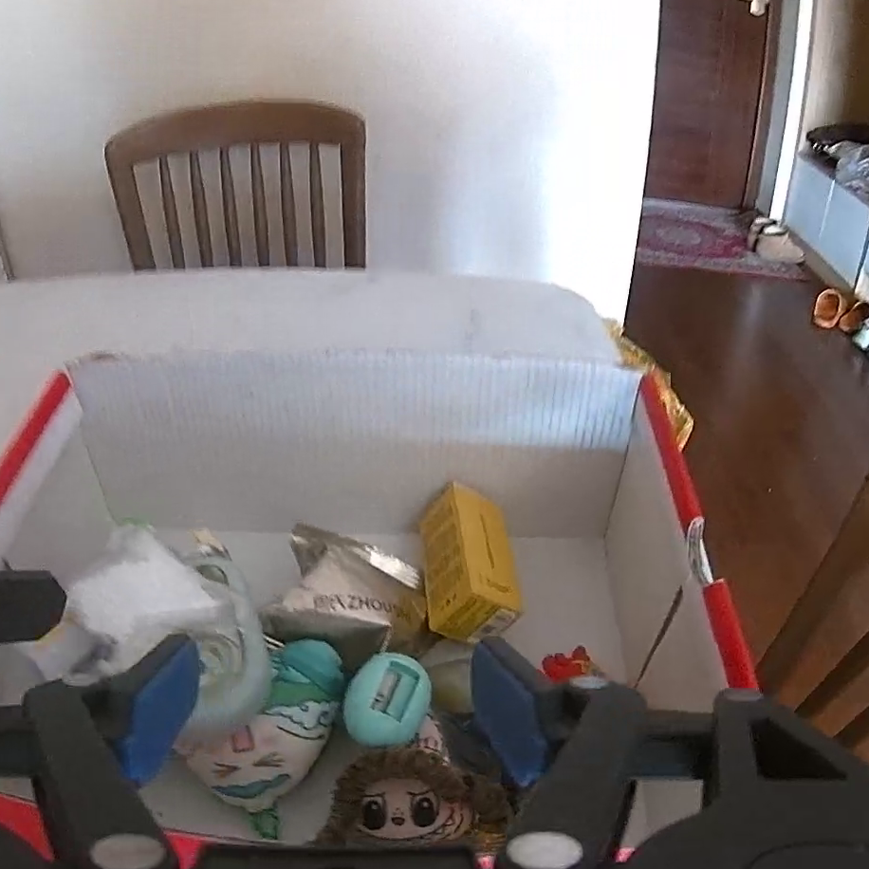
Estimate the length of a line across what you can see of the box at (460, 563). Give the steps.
Actual span ≈ 4.1 cm
Edges: (423, 567), (512, 558)
Apparent span = √((512 - 423)² + (567 - 558)²) = 89 px
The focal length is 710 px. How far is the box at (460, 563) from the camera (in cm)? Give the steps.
Distance = focal length · actual span / apparent span = 710 · 4.1 / 89 = 32.7 cm
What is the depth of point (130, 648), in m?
0.243
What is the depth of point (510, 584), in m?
0.303
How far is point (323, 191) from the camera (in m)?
1.164
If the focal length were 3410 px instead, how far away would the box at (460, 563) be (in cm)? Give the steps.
Distance = focal length · actual span / apparent span = 3410 · 4.1 / 89 = 157.1 cm
